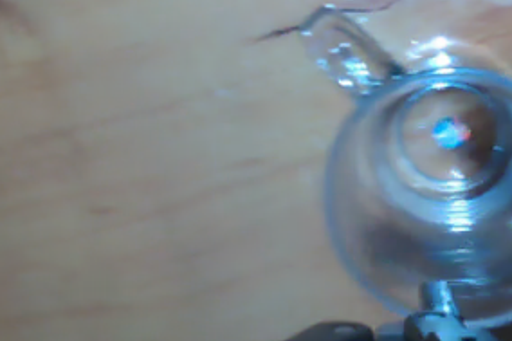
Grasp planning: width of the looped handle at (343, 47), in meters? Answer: 0.027 m.
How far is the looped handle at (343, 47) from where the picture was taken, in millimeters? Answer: 401 mm.
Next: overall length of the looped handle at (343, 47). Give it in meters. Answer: 0.048 m.
